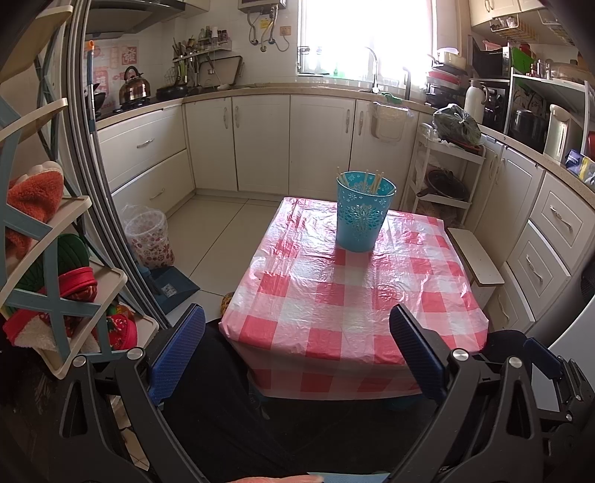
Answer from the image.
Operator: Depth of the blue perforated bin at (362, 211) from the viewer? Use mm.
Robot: 456 mm
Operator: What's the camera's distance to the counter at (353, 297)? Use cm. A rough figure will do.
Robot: 42 cm
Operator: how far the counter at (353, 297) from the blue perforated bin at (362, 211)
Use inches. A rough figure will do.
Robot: 7 in
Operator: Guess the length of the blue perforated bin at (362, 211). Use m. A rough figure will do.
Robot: 0.19 m
